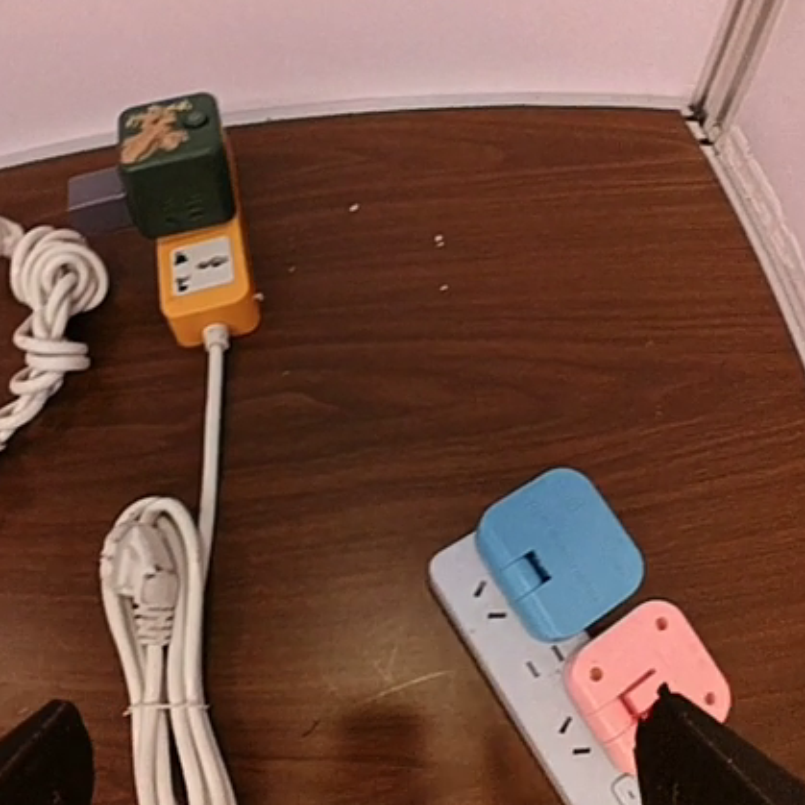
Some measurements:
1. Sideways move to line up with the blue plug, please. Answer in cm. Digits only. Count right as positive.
+8.4
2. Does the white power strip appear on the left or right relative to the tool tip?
right
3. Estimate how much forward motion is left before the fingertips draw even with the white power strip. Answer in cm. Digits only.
12.1
